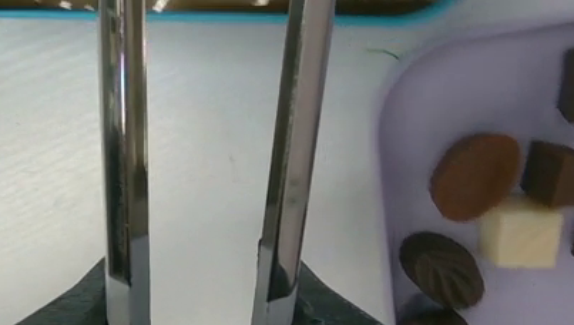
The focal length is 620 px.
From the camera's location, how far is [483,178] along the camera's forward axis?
236 millimetres

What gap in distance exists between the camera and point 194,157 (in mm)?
247

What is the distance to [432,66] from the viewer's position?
0.239m

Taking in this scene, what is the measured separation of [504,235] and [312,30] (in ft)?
0.601

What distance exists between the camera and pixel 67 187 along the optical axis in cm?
24.8

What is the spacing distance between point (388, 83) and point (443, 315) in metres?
0.097

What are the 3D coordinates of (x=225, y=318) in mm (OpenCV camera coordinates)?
(-27, 69, 268)

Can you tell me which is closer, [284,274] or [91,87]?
[284,274]

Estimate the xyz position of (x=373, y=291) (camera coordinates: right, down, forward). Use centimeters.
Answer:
(3.6, 5.5, 26.7)

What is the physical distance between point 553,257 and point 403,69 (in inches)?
3.63

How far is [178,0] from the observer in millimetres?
178

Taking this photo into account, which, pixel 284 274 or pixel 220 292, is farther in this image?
pixel 220 292

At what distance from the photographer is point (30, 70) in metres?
0.234

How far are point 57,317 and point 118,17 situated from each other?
0.046 m

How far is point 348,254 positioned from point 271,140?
5.9 cm

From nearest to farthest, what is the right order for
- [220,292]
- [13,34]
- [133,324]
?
[133,324], [13,34], [220,292]

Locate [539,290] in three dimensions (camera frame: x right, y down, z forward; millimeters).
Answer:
(103, 53, 268)

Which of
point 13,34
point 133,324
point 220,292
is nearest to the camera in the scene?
point 133,324

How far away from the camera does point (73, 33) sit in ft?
0.756

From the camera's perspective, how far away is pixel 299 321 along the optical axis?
0.306 ft

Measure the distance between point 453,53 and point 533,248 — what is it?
80 millimetres

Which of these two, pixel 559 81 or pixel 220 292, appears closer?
pixel 559 81

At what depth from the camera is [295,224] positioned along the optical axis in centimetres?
9.5
